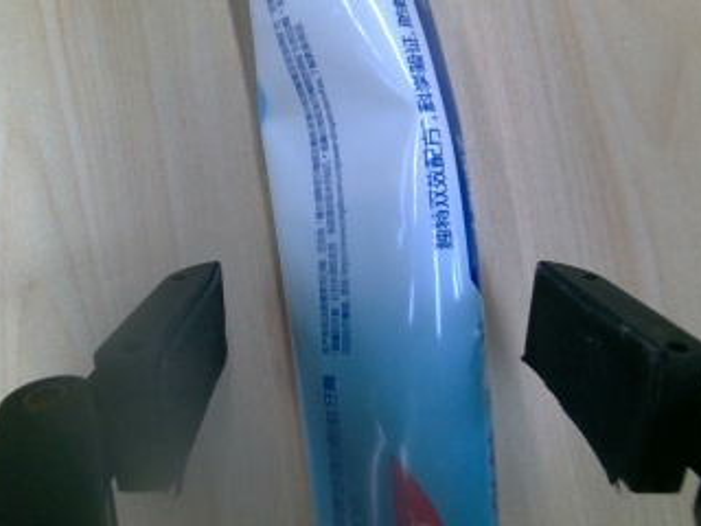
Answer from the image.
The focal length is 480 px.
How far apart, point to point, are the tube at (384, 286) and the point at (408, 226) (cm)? 1.2
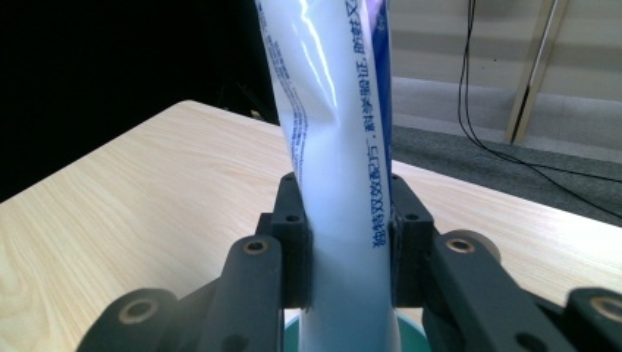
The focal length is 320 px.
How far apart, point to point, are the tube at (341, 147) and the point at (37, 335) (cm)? 35.7
